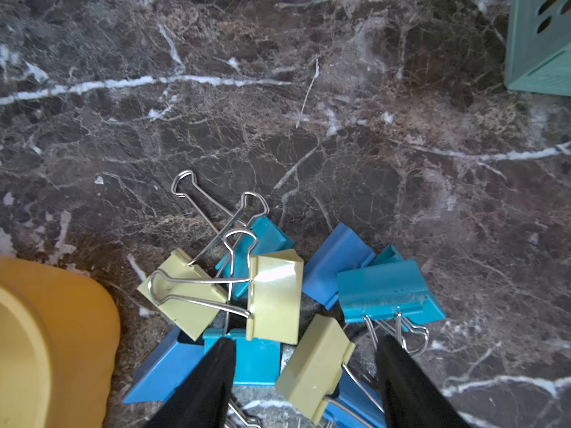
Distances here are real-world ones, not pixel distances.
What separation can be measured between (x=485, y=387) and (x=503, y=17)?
263 mm

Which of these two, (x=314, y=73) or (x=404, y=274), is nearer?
(x=404, y=274)

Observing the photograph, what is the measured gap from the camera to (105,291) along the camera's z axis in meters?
0.182

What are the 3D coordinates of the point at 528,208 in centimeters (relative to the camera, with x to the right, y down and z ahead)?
(18.4, -0.4, 16.8)

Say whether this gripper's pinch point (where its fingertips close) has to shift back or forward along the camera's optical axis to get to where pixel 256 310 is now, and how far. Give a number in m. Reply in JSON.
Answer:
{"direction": "forward", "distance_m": 0.056}

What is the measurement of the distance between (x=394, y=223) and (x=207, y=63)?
18.4 cm

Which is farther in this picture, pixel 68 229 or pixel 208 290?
pixel 68 229

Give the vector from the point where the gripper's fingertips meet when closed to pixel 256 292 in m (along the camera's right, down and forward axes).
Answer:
(-0.025, -0.006, 0.054)

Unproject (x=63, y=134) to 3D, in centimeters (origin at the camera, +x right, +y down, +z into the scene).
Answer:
(-16.9, -5.7, 19.7)

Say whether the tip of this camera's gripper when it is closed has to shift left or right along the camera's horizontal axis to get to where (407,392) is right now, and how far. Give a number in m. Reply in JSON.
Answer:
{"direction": "right", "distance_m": 0.027}

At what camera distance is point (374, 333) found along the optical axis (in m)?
0.160

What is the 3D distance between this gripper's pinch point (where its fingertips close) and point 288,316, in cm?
5.4

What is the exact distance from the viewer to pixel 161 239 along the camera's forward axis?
18.9cm

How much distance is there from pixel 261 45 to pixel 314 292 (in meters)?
0.177

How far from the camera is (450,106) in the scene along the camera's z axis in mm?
174

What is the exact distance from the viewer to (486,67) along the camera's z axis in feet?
0.567

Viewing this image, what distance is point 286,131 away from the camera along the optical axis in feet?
0.603

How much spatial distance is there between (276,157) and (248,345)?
12.5 cm

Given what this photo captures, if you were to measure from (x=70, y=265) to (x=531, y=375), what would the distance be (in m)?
0.356

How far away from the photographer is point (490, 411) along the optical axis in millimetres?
167

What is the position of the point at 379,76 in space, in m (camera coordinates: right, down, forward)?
(0.073, -0.098, 0.179)

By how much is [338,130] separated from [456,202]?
10.3cm

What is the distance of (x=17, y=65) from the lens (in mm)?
202

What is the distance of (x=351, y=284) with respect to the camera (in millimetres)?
150

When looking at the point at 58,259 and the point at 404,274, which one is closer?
the point at 404,274
